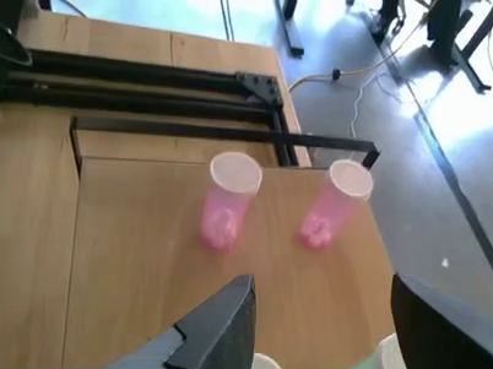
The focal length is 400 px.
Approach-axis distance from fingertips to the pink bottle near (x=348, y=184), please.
4.5 in.
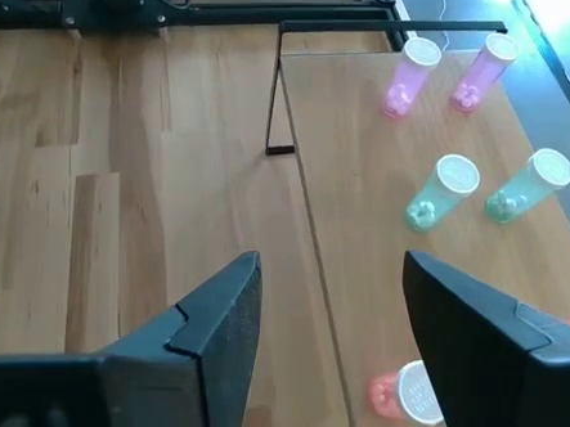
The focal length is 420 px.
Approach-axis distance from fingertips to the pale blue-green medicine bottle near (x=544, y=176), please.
5.7 in.
